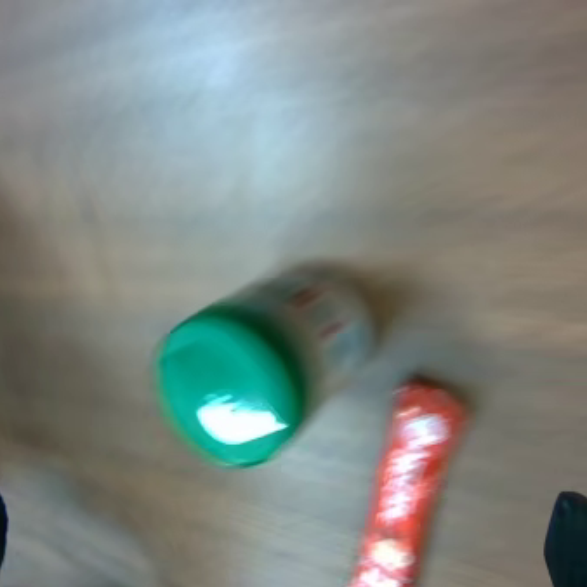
- Give the lateral move that would center the gripper on the red-and-white packet. Answer in mm. A rough figure will do. Return JSON. Positive means right.
- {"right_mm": 71}
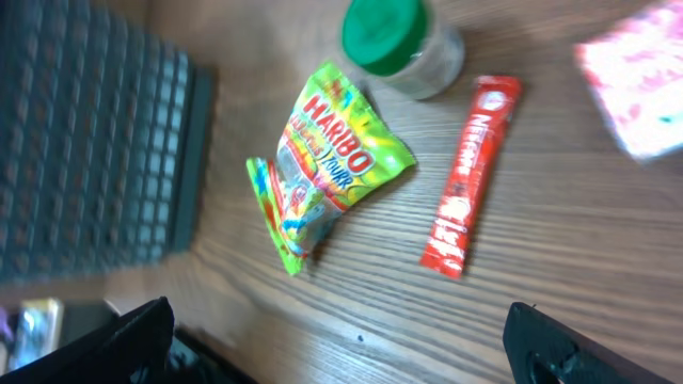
- Give the lateral move that would center the gripper on the red-and-white packet near (498, 89). Answer in mm. A rough figure will do. Return JSON. Count right as positive.
- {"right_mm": 118}
